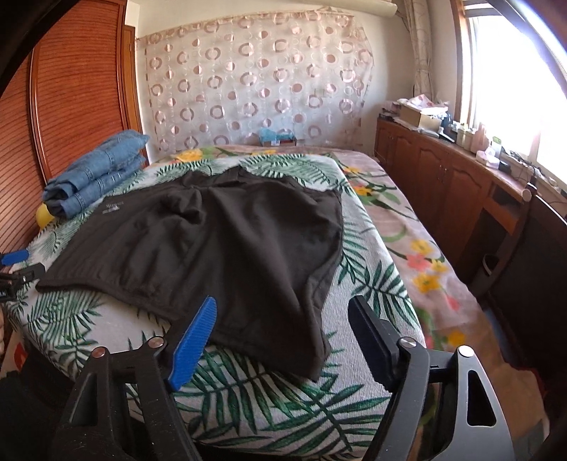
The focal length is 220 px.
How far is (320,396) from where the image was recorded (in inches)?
4.07

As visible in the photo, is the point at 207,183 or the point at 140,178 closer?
the point at 207,183

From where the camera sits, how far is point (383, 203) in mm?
811

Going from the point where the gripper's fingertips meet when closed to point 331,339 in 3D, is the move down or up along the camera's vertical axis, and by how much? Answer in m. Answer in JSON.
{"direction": "down", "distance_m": 0.025}

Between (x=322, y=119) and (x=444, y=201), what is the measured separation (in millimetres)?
1325

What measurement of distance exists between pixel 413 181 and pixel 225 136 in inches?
67.58

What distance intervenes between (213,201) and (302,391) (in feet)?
0.709

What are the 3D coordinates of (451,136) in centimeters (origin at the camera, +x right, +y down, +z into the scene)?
(129.1, -81.6, 115.3)

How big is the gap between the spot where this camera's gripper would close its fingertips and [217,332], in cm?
4.9

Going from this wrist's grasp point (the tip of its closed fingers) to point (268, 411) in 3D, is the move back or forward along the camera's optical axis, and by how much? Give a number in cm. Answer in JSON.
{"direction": "back", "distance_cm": 3.2}

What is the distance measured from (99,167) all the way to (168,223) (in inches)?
12.19

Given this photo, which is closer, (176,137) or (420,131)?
(420,131)

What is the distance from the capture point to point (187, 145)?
1963mm

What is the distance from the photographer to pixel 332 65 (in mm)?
1489

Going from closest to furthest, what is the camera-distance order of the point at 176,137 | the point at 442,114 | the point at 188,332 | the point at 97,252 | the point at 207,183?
the point at 188,332 < the point at 97,252 < the point at 207,183 < the point at 442,114 < the point at 176,137

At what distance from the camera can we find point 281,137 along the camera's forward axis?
6.112 ft

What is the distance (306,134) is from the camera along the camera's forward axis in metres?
1.919

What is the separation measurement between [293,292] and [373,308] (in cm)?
5.9

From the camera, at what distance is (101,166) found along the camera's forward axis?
13.21 inches

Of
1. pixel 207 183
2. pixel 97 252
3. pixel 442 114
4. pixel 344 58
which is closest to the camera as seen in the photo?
pixel 97 252

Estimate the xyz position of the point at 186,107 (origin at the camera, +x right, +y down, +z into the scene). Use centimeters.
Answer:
(-91.4, -133.7, 171.6)

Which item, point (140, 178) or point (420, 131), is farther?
point (420, 131)

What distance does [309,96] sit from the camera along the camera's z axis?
170.3 centimetres

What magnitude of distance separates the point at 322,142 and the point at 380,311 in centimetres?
210.9

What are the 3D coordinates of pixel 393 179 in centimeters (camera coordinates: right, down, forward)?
(97.5, -55.6, 167.4)

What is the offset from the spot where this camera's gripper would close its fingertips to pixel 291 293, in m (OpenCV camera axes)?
(0.007, -0.003, 0.020)

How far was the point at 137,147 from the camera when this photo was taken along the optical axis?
16.98 inches
